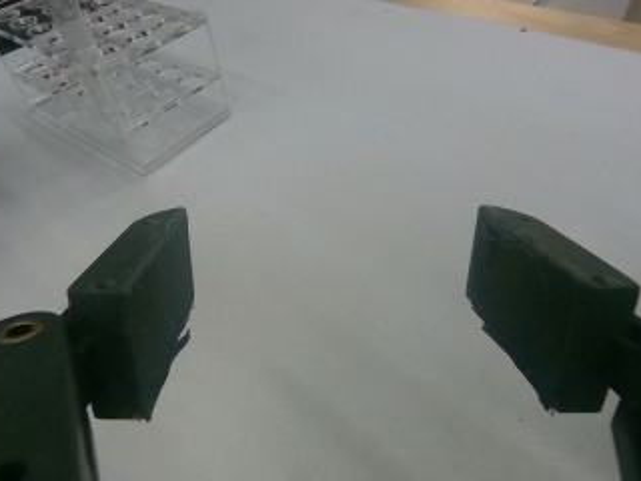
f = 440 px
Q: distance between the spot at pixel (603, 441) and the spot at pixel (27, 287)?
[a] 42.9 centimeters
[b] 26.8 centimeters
[b] 26.8 centimeters

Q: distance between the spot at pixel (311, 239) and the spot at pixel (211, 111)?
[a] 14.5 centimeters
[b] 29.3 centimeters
[a] 14.5 centimeters

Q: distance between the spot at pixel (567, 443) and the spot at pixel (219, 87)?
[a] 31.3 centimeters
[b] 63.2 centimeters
[a] 31.3 centimeters

